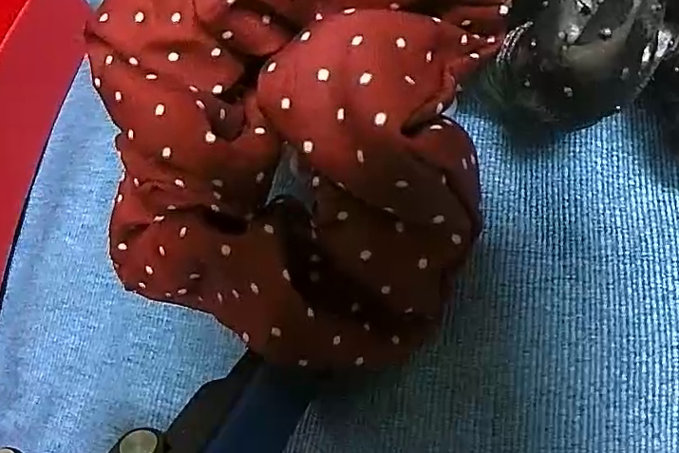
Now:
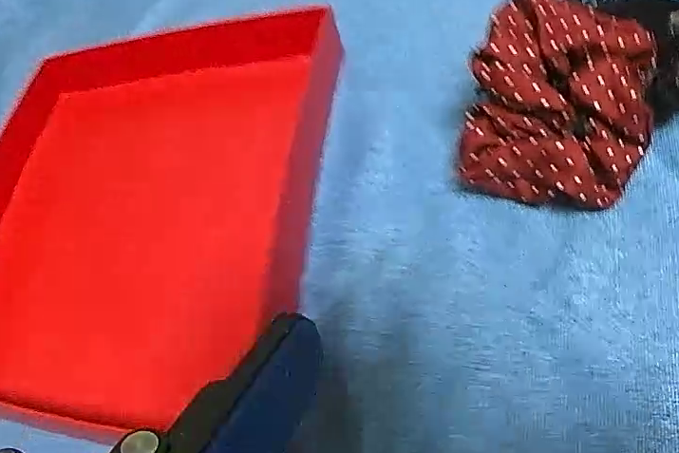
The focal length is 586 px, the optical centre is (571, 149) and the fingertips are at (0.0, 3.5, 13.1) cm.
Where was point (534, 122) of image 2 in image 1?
[184, 187]
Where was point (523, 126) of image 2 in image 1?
[172, 193]
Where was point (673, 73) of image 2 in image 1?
[543, 41]
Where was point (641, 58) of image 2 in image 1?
[449, 5]
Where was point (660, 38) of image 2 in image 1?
out of view
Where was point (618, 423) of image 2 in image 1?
out of view
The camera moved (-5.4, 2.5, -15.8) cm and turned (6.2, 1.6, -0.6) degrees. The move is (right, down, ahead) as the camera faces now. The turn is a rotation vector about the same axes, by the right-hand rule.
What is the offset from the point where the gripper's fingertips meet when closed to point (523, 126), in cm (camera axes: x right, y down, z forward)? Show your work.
In image 1: (172, 193)
Lens distortion: too large to triangulate
Depth by eye ≈ 24.1 cm
Right of the camera = (x - centre x) × depth / focal length = (523 - 571) × 24.1 / 586 = -2.0 cm
Down from the camera = (y - centre y) × depth / focal length = (126 - 149) × 24.1 / 586 = -0.9 cm
From the fingertips = (right, down, depth) - fingertips = (-2.0, -0.9, 24.1) - (0.0, 3.5, 13.1) = (-2.0, -4.4, 11.0) cm
Between the fingers? no
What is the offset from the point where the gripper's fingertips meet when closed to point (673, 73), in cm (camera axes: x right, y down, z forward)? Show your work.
In image 1: (543, 41)
Lens distortion: small
Without the rotation = (543, 41) rotated by (-6.2, -1.6, 0.6) degrees = (528, 105)
Disparity in x = 528 - 673 = -145 px
Pixels from centre = 528 - 571 = -43 px
Depth = (focal length × move right - pixels from centre × move ahead) / disparity = (586 × (-5.4) - (-43) × (-15.8)) / (-145) = (-3164.4 - 679.4) / (-145) = -3843.8 / (-145) = 26.5 cm
Right of the camera = (x - centre x) × depth / focal length = (673 - 571) × 26.5 / 586 = 4.6 cm
Down from the camera = (y - centre y) × depth / focal length = (73 - 149) × 26.5 / 586 = -3.4 cm
From the fingertips = (right, down, depth) - fingertips = (4.6, -3.4, 26.5) - (0.0, 3.5, 13.1) = (4.6, -6.9, 13.4) cm
Between the fingers? no
